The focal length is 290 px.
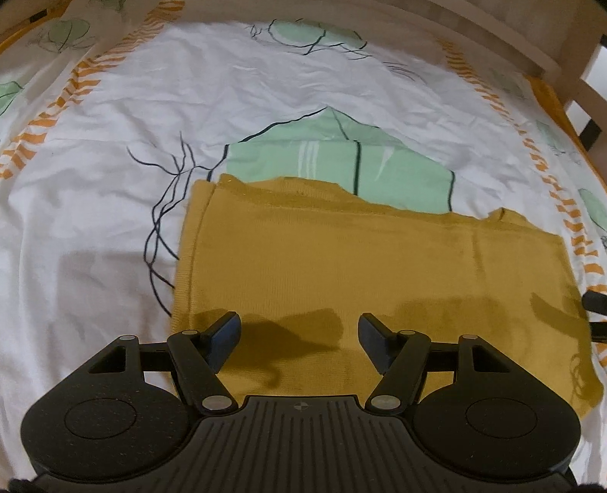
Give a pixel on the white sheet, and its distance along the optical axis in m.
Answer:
(93,235), 0.180 m

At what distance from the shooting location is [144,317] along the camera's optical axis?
156 millimetres

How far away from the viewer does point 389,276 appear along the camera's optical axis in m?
0.200

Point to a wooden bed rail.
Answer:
(495, 40)

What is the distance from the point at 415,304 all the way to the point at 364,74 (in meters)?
0.390

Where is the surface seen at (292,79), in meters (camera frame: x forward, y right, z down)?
(0.366, -0.015, -0.243)

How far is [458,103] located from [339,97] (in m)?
0.254

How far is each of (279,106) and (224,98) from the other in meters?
0.070

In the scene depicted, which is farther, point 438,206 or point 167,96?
point 167,96

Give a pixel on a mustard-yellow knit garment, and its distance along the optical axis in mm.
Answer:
(361, 266), 204 mm

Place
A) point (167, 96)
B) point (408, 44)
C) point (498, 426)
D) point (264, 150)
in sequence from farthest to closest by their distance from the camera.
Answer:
point (408, 44) > point (167, 96) > point (264, 150) > point (498, 426)

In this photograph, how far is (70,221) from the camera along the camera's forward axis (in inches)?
7.12

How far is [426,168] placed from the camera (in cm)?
26.3

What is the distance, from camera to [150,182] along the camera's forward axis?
0.224 meters

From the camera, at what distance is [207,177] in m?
0.238

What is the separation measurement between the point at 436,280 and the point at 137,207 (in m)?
0.246

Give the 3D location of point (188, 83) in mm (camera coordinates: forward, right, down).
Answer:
(324, -156, -224)

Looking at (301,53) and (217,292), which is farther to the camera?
(301,53)

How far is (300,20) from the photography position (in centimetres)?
56.4

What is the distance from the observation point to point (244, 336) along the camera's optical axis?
0.160m
